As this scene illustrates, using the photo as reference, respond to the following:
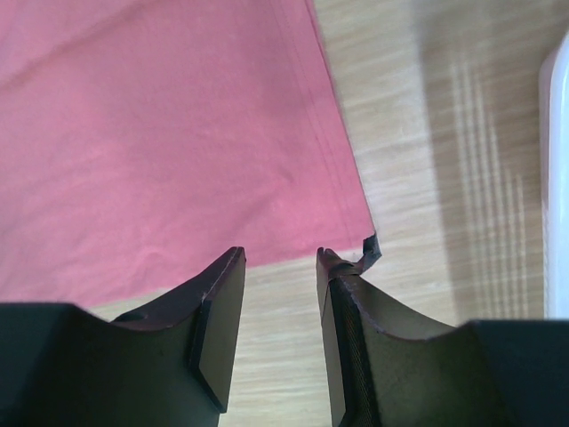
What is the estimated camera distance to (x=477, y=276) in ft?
0.90

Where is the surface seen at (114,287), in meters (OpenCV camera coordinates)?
(-0.169, 0.073, 0.340)

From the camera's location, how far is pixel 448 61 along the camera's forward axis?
21.2 cm

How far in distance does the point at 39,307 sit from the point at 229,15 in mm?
230

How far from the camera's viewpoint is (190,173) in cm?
27.3

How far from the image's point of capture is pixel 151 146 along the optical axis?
0.27 meters

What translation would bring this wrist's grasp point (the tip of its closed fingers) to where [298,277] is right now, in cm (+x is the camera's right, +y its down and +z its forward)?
(1.4, 3.7, 15.1)

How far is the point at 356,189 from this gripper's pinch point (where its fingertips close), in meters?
0.13

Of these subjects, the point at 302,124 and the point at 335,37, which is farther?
the point at 302,124

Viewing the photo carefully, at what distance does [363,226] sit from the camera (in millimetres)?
270

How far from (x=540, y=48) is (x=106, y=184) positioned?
32.0 cm

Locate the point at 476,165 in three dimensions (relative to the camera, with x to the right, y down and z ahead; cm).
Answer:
(13.1, -3.3, 23.6)

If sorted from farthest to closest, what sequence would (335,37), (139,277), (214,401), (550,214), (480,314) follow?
(139,277) > (480,314) > (550,214) > (335,37) > (214,401)

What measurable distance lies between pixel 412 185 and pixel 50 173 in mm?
295

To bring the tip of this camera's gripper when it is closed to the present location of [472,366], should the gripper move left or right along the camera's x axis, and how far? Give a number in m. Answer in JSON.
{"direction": "right", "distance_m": 0.022}

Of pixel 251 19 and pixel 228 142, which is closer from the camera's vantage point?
pixel 251 19

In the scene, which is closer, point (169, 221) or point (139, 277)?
point (169, 221)

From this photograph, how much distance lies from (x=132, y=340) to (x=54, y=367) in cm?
1.2

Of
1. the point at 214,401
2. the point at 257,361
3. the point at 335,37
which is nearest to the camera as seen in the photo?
the point at 214,401

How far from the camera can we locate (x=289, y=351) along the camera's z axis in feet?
1.12

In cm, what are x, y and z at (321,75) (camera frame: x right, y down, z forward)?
(2.3, -9.0, 22.7)

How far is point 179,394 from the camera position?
0.07 metres

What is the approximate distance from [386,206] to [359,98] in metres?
0.08

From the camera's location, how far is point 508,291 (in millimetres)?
275

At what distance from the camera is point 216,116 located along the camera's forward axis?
25.0 cm

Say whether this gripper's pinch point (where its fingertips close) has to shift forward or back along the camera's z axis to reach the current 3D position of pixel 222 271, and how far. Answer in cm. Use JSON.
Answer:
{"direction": "back", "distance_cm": 3.9}

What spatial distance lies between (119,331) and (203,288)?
0.05m
